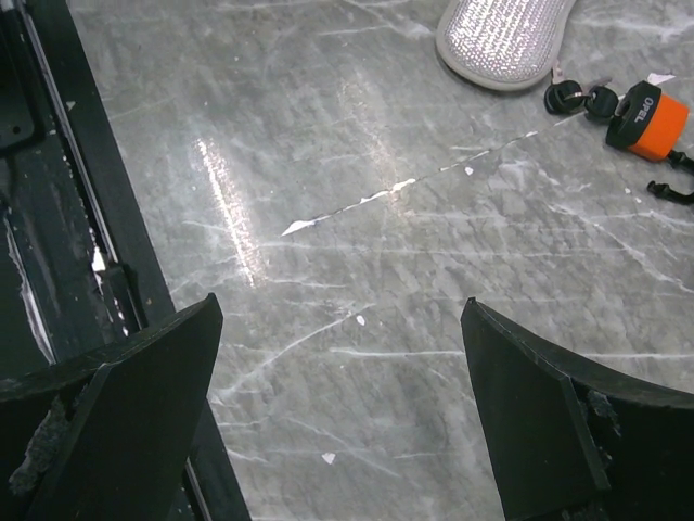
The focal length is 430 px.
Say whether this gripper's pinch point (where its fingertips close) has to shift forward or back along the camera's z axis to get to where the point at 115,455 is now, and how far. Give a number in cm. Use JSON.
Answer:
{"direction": "back", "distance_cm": 6.4}

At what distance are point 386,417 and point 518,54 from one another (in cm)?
29.0

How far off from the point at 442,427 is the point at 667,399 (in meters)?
0.275

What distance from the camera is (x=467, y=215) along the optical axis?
1.077 feet

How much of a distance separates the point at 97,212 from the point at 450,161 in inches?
11.37

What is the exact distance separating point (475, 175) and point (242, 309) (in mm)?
209

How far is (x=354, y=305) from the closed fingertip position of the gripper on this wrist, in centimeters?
18.0

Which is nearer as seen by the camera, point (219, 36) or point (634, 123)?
point (634, 123)

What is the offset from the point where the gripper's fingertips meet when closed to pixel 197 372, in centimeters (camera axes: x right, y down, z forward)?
(-4.2, 1.6, -2.1)

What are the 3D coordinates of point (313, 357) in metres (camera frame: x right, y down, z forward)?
(-0.031, 0.076, 0.327)

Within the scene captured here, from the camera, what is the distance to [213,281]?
1.099ft

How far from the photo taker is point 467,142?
33.2 centimetres

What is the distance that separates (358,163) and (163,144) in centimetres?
16.0

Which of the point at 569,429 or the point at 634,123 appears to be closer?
the point at 569,429

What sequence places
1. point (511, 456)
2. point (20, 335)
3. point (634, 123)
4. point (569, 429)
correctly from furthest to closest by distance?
point (20, 335) → point (634, 123) → point (511, 456) → point (569, 429)

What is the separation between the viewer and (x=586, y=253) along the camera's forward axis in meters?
0.322

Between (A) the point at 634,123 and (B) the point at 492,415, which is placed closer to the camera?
(B) the point at 492,415

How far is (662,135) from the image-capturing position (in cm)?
30.5

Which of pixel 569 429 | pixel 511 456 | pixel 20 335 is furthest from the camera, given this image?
pixel 20 335

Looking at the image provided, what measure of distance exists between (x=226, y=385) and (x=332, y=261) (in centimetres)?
12.7

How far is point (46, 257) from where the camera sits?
340 millimetres

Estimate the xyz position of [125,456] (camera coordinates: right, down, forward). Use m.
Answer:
(-0.049, 0.042, 0.089)

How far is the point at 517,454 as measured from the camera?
98mm

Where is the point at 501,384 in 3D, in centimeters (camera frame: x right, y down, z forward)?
(3.8, 3.2, 10.9)

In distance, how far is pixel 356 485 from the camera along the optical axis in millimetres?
319

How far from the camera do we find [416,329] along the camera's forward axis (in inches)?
12.77

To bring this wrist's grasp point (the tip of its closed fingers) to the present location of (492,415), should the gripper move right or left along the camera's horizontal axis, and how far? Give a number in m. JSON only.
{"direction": "right", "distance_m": 0.043}
